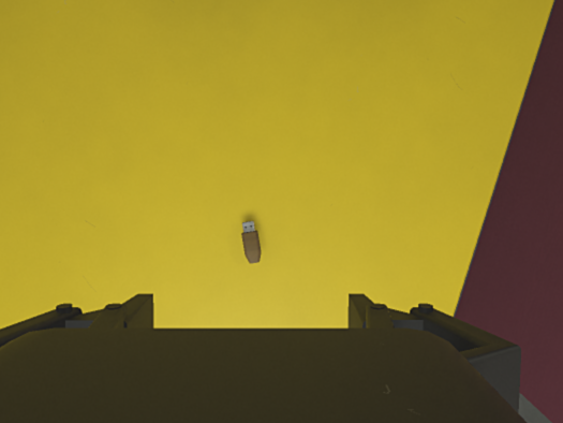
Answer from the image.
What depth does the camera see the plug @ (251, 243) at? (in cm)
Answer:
It's roughly 29 cm from the lens.
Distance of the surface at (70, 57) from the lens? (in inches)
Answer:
Depth: 11 in.
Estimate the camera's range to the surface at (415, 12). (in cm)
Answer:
28 cm, roughly.
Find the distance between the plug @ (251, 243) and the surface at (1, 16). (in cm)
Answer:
I get 22 cm.
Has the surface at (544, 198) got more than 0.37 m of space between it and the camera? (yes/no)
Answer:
Yes.
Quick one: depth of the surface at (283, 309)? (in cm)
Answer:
I'd say 30 cm.
